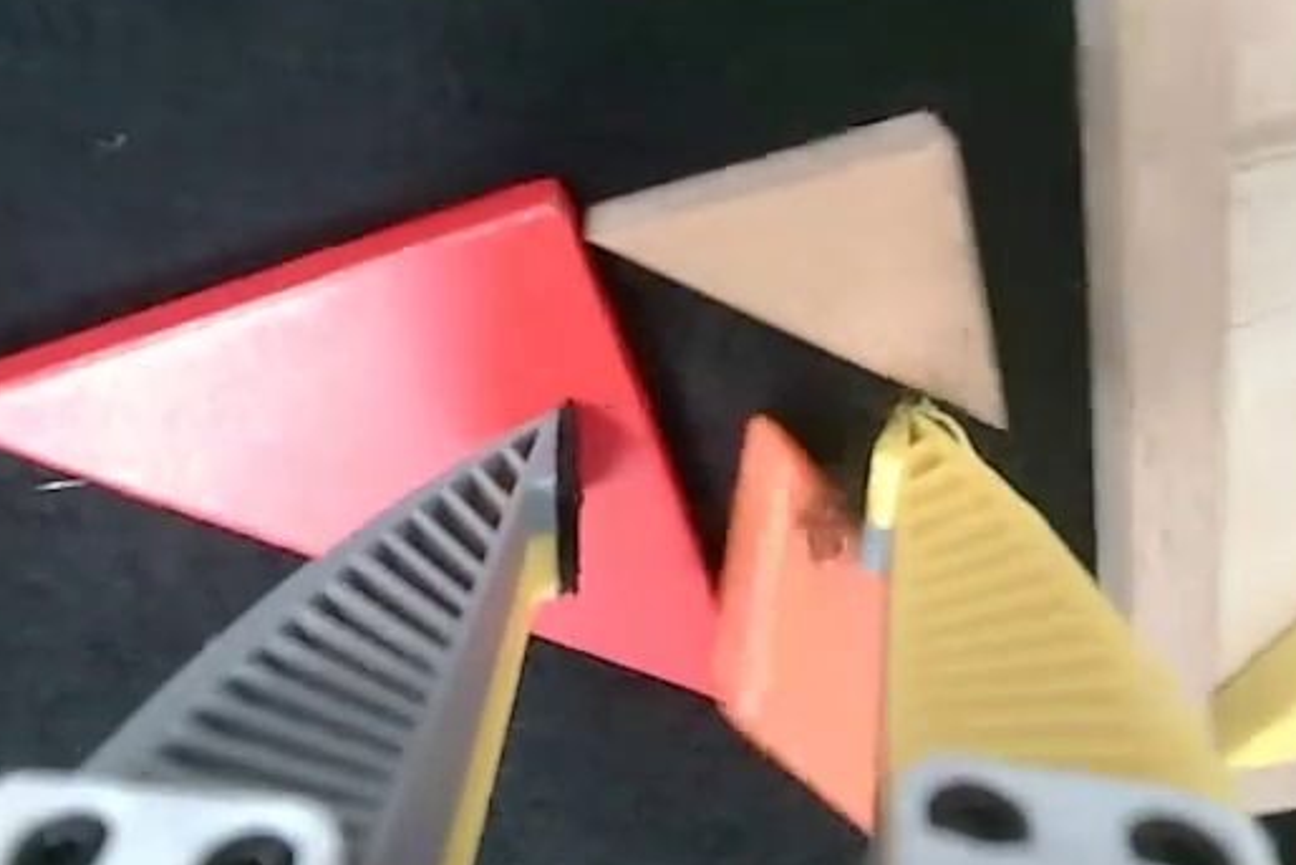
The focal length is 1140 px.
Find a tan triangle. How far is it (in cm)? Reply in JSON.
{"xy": [838, 238], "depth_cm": 11.1}
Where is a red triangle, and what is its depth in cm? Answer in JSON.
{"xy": [273, 402], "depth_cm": 11.5}
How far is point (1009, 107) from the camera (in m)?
0.10
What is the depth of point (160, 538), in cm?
12.3
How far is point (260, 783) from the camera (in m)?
0.08
